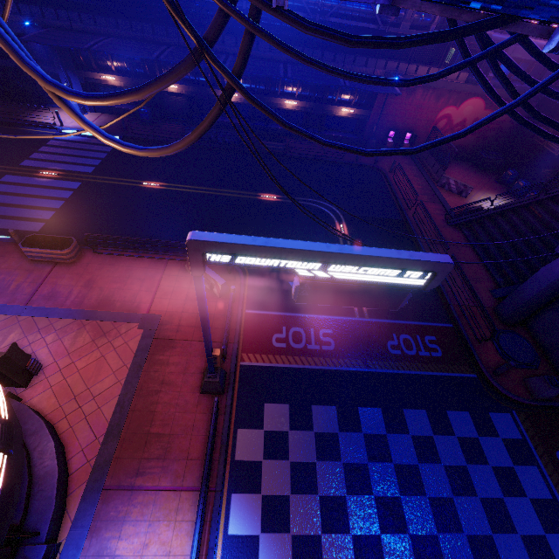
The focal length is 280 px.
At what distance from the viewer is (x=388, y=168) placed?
80.7 feet

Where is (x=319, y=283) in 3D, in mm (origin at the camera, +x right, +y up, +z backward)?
(860, -85, -6047)

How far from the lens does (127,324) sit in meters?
11.8

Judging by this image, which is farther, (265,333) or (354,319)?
(354,319)

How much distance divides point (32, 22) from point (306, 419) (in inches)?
1183

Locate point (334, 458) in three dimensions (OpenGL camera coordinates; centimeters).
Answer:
(188, -616, -964)

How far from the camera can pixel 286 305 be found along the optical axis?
13.7 metres

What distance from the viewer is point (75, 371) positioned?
1030 cm

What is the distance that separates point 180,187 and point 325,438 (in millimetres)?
17325

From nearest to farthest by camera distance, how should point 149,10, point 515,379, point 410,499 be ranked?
point 410,499 < point 515,379 < point 149,10

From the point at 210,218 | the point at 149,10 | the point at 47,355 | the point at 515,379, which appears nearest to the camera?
the point at 47,355

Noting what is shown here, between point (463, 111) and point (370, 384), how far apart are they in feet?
86.5

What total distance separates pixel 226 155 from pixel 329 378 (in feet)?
64.0

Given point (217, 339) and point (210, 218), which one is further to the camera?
point (210, 218)

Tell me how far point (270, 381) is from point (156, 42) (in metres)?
25.8

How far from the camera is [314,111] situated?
24.8m

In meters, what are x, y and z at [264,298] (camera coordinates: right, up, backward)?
(-0.75, -0.93, -13.80)

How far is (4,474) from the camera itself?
5926 millimetres

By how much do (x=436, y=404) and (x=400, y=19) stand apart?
80.4ft

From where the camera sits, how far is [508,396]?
11.7 meters

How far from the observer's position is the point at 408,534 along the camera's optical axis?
853 centimetres

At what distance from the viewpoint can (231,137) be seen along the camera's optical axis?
23.8 metres

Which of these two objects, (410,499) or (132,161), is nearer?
(410,499)
